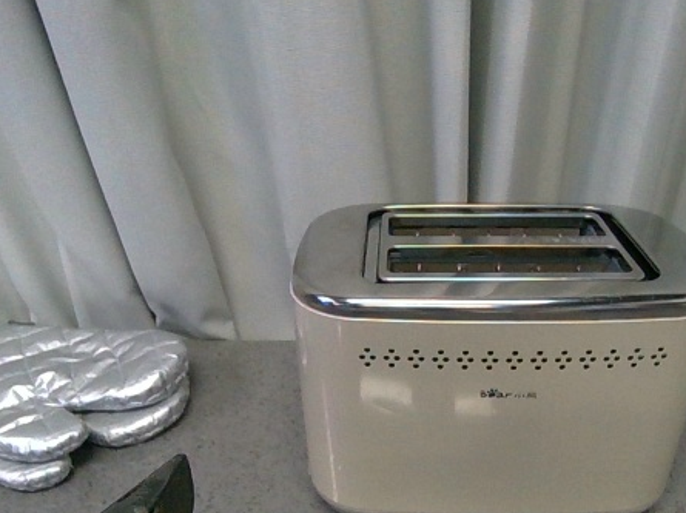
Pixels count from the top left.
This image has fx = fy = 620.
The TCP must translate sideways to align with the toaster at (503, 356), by 5.7 cm right.
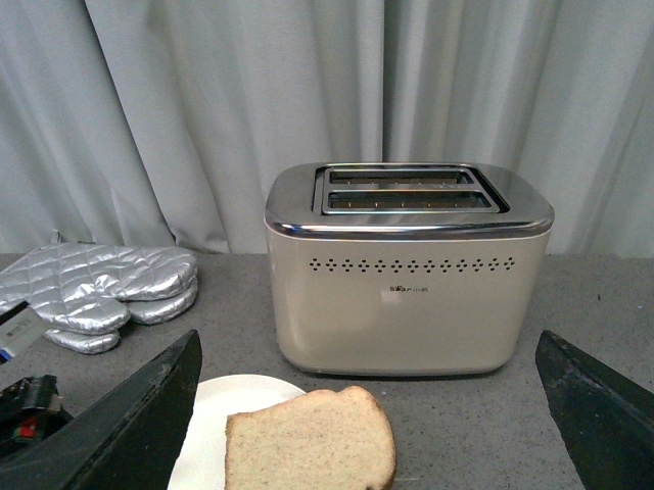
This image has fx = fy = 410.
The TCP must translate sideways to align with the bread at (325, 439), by 1.0 cm left.
